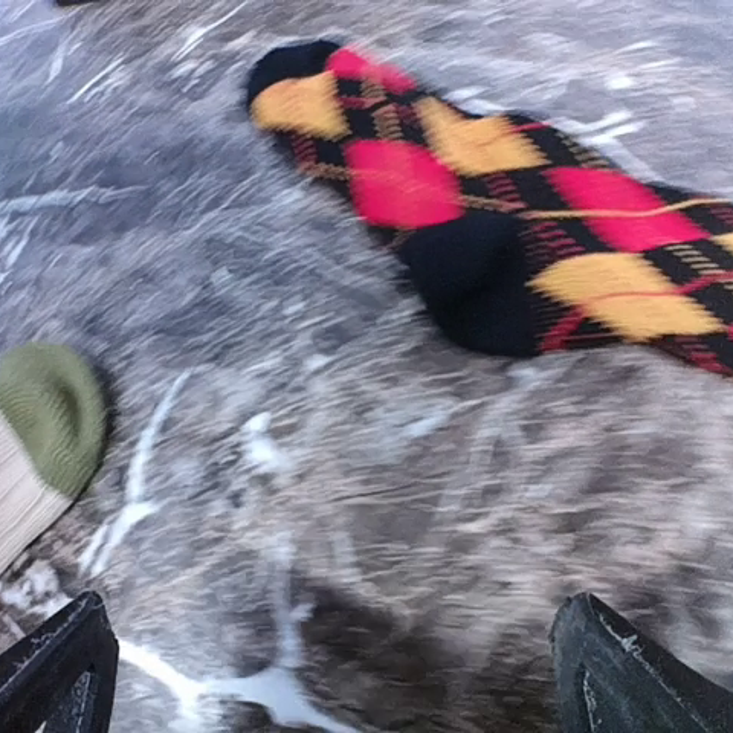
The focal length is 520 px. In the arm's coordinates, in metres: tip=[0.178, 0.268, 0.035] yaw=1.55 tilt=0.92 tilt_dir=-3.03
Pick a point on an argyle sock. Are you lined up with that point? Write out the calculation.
Argyle sock: pixel (538, 251)
Where the gripper would land if it went straight down: (359, 627)
Error right in the image ≈ 0.059 m
Error up in the image ≈ 0.101 m
Image right, in the arm's axes = (cos(yaw), sin(yaw)) = (cos(1.55), sin(1.55)) = (0.021, 1.000)
Image up, in the arm's axes = (-sin(yaw), cos(yaw)) = (-1.000, 0.021)
Move = error right × image right + error up × image up = 0.059 × (0.021, 1.000) + 0.101 × (-1.000, 0.021) = (-0.100, 0.061) m
New position = tip + move = (0.178, 0.268) + (-0.100, 0.061) = (0.078, 0.329) m
Distance to move = √((-0.100)² + 0.061²) = 0.117 m
Lined up (within 0.02 m)? 0.117 ≥ 0.02, so no
